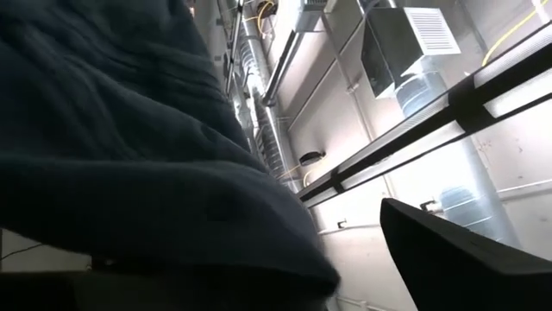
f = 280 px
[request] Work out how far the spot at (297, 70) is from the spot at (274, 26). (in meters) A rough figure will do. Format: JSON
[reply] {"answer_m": 1.0}
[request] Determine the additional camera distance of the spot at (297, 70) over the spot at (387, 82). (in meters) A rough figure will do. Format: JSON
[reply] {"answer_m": 2.4}
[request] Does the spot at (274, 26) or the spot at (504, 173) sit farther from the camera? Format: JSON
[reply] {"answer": "spot at (274, 26)"}
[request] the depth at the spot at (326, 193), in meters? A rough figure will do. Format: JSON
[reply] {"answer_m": 2.5}
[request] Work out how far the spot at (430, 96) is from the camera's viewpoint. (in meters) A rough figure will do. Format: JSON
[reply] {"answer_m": 1.8}
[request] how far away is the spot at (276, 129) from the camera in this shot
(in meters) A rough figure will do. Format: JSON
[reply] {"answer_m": 5.0}
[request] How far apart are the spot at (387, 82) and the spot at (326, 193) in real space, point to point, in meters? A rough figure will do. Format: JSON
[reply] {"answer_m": 1.1}
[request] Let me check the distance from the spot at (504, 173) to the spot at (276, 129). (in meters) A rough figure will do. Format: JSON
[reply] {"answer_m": 3.6}
